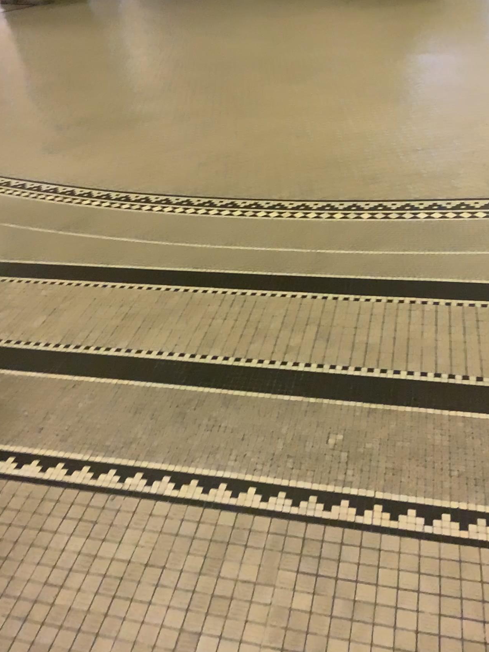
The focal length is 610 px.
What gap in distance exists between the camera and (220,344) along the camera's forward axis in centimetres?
216

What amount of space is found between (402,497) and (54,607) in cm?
86

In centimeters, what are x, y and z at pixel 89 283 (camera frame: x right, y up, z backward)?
(-66, 18, -260)

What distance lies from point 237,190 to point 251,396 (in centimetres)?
162

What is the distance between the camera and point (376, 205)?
293cm

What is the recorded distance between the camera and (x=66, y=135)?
4332 mm

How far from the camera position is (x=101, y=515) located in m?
1.60

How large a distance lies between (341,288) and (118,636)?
4.74 ft

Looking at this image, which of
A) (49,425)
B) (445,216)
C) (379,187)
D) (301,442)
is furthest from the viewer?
(379,187)

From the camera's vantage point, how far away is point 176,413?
1882mm

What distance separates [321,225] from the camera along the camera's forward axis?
2.82 metres

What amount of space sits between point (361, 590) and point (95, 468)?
0.79 meters

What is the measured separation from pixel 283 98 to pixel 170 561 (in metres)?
3.87

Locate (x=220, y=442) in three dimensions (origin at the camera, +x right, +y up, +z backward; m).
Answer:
(-0.07, -0.33, -1.76)

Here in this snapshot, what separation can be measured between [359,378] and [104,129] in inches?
126

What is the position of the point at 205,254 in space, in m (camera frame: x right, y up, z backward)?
(-0.17, 0.32, -2.69)

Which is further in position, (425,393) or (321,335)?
(321,335)

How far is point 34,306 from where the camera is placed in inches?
98.3

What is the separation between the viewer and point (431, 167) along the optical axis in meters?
3.22

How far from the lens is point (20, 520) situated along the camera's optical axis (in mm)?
1611

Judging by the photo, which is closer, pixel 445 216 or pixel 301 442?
pixel 301 442

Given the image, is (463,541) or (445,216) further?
(445,216)

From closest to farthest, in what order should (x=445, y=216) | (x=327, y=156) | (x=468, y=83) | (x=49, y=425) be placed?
(x=49, y=425) < (x=445, y=216) < (x=327, y=156) < (x=468, y=83)
